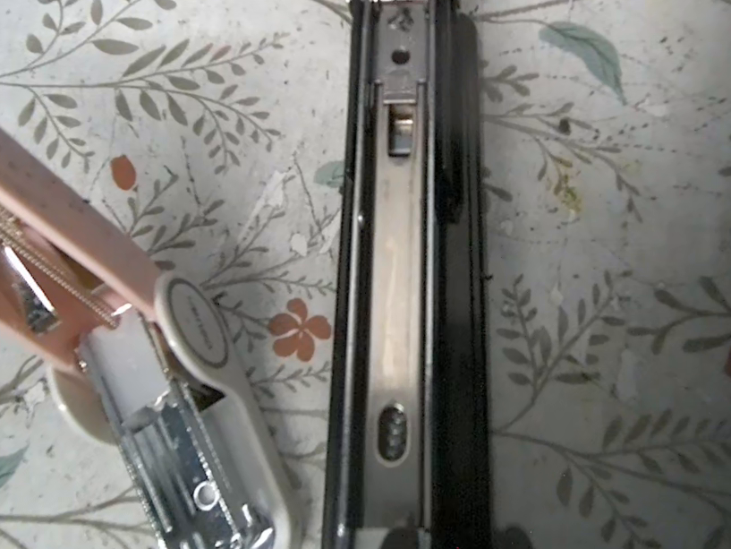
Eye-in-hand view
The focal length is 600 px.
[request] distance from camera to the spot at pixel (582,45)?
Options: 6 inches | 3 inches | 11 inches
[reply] 6 inches
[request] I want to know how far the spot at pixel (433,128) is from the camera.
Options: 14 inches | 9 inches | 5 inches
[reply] 5 inches
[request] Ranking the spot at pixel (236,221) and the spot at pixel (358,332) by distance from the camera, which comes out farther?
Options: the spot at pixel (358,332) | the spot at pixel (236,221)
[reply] the spot at pixel (236,221)
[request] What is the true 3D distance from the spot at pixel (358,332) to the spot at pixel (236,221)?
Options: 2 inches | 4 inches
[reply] 2 inches
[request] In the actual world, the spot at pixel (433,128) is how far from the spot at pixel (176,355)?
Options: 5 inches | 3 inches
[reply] 3 inches
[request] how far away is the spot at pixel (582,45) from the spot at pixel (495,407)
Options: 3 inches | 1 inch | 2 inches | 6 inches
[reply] 3 inches
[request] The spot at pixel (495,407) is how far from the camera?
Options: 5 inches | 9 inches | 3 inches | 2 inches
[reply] 5 inches
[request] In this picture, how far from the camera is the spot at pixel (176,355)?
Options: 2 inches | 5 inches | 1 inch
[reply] 5 inches
